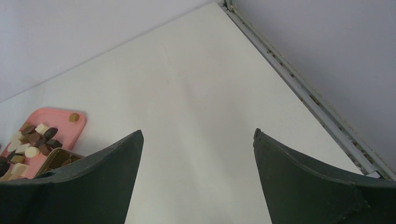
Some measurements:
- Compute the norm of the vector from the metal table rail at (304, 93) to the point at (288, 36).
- About 14.0 centimetres.
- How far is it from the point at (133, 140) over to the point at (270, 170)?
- Approximately 8.4 centimetres.
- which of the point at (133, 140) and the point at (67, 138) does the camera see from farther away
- Farther: the point at (67, 138)
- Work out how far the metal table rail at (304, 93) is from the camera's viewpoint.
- I'd say 46.1 centimetres.
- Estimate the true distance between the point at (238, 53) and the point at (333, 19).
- About 22.6 centimetres, straight-line.
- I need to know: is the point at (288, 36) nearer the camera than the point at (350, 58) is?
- No
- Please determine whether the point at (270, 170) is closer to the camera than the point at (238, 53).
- Yes
